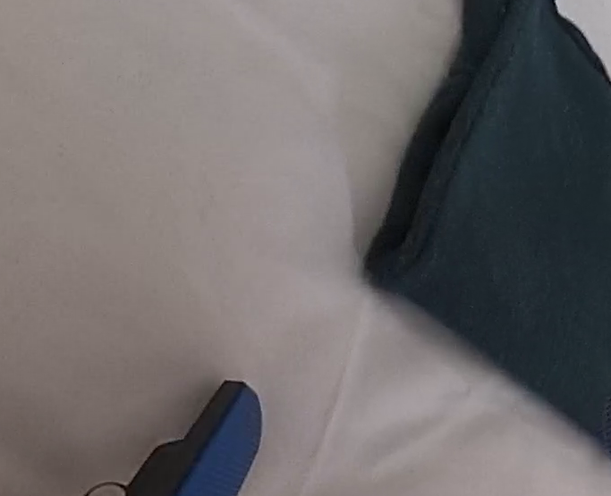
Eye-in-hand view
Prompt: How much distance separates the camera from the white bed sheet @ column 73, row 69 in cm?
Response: 11.3

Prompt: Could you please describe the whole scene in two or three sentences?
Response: A pale, off-white cloth with soft creases fills most of the view. A dark teal piece of fabric lies on it at the right, with a folded edge and a corner pointing towards the middle. At the bottom left, a black and blue gripper finger reaches into view.

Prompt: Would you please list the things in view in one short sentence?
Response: There is a pale cloth, a dark teal piece of fabric and a black and blue gripper finger.

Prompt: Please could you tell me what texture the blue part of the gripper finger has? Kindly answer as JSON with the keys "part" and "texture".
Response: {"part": "blue part of the gripper finger", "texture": "fine ridges"}

